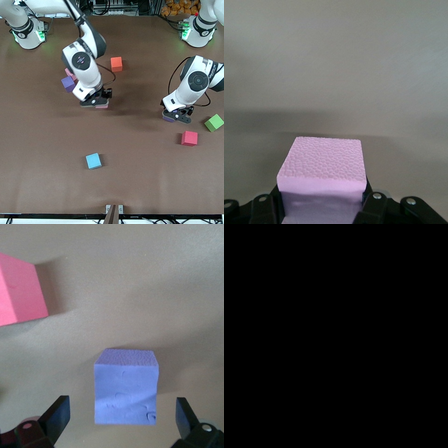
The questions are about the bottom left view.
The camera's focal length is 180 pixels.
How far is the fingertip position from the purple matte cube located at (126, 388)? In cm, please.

1.7

